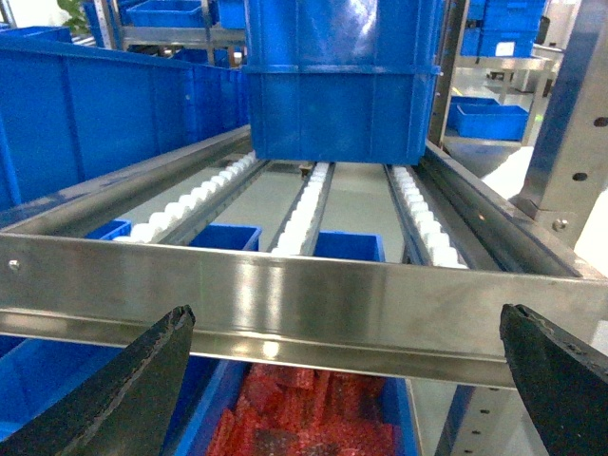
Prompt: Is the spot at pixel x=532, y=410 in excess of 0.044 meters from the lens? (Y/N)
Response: Y.

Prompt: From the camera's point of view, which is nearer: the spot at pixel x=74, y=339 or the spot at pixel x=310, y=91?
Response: The spot at pixel x=74, y=339.

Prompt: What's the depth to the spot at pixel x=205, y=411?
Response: 0.618 meters.

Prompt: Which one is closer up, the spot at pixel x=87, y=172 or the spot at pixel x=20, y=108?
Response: The spot at pixel x=20, y=108.

